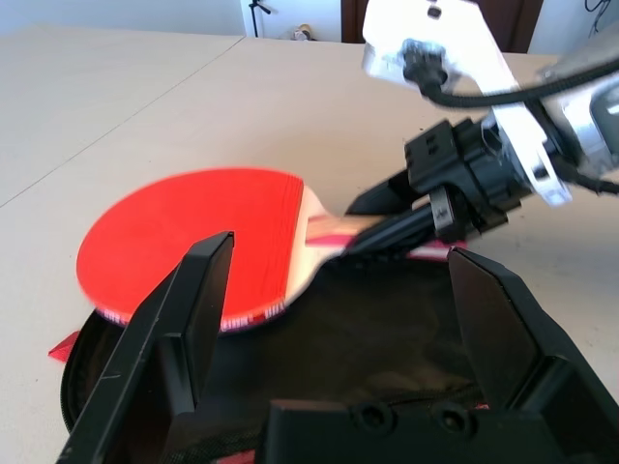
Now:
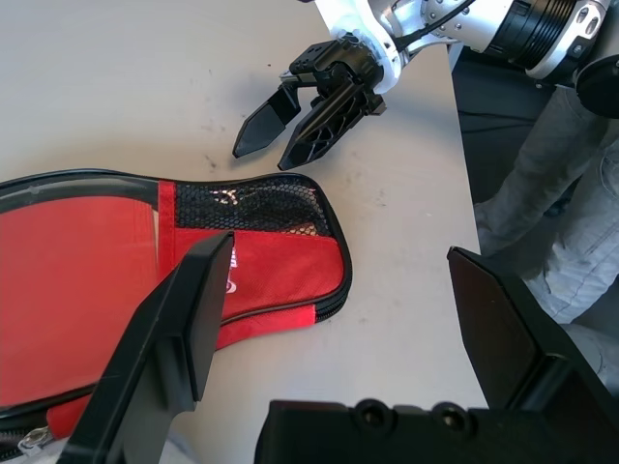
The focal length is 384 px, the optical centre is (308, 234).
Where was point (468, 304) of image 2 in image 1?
on the gripper
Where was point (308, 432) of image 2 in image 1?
on the gripper
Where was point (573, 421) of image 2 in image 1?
on the gripper
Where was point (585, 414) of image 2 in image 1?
on the gripper
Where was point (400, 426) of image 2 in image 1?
on the gripper
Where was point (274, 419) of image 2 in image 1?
on the gripper
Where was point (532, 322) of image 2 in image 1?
on the gripper
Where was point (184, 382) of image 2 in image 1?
on the gripper
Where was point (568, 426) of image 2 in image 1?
on the gripper
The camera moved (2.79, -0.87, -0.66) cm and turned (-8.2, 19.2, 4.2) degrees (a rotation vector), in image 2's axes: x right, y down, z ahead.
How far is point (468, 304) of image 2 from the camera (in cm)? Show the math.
Same point in image 1: it moves with the camera, so can't triangulate
Depth by eye ≈ 11.1 cm
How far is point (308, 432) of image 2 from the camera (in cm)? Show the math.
Same point in image 1: it moves with the camera, so can't triangulate
Depth by eye ≈ 5.8 cm
